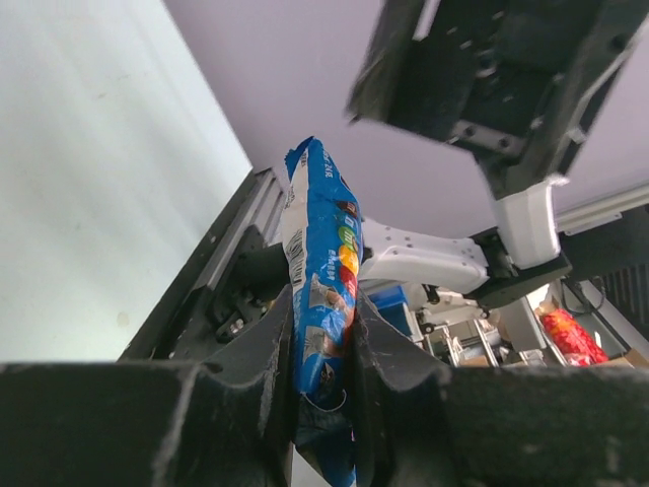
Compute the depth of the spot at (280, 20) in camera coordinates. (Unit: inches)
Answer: 24.2in
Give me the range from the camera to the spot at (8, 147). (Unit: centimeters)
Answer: 24.8cm
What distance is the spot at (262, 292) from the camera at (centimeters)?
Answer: 45.2cm
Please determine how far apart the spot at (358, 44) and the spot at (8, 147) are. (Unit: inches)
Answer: 20.7in
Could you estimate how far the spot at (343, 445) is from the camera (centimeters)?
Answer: 10.1cm
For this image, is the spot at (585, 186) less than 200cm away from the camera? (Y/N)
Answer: Y
